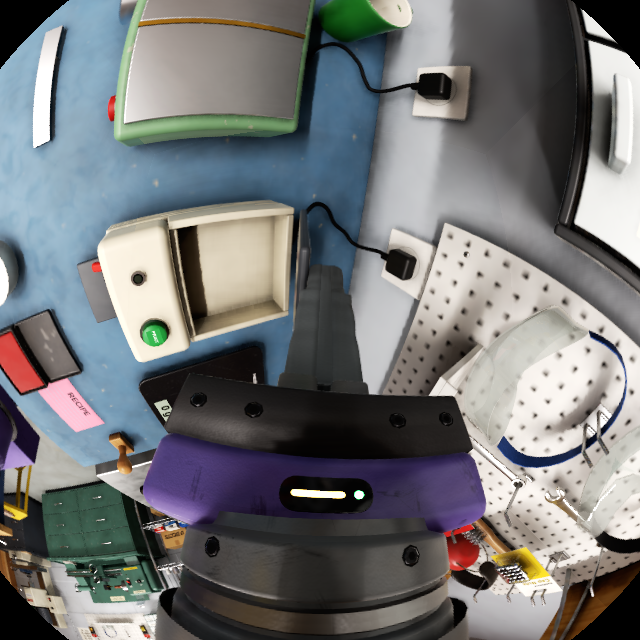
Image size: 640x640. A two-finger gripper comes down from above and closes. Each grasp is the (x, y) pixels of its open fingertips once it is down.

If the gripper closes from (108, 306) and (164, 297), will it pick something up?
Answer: No

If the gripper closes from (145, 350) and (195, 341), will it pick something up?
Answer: No

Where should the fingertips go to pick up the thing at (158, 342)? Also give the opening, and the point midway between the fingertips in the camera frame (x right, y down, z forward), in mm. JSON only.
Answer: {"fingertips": [[132, 332], [176, 329]], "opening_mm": 48, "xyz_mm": [-163, 11, 204]}

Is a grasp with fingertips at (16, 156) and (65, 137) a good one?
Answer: No

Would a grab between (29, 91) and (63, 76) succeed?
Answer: Yes

